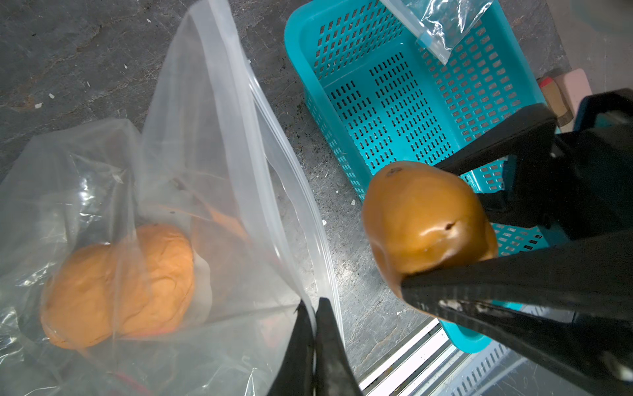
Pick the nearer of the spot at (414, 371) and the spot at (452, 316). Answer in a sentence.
The spot at (452, 316) is closer to the camera.
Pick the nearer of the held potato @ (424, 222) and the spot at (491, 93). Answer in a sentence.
The held potato @ (424, 222) is closer to the camera.
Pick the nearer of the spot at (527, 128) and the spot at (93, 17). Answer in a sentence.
The spot at (527, 128) is closer to the camera.
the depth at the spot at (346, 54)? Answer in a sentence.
It's about 27.7 centimetres away.
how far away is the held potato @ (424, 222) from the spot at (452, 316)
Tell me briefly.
About 4.0 centimetres, straight-line.
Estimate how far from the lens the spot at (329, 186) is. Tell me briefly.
Depth: 30.1 centimetres.
